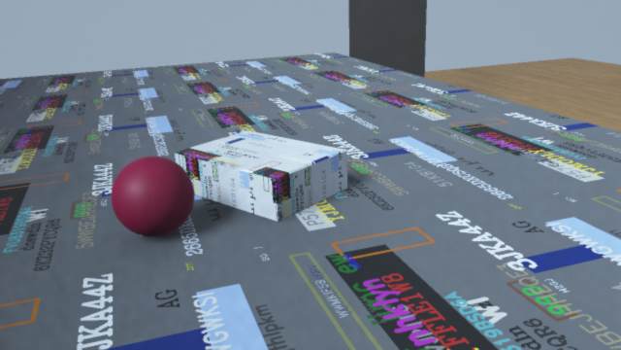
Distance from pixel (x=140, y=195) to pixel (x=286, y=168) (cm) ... 7.7
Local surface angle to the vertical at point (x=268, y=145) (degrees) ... 90
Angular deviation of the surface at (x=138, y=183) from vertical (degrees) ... 39
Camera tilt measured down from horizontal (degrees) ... 19
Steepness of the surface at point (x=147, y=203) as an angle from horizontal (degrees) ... 79
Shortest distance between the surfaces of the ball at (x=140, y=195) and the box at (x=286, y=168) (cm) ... 2.5
